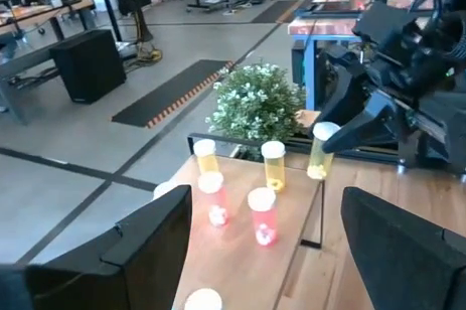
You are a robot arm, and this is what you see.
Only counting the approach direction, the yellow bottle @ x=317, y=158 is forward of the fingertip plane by 22 cm.
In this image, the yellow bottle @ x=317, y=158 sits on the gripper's right.
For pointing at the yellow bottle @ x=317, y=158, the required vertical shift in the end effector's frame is down.
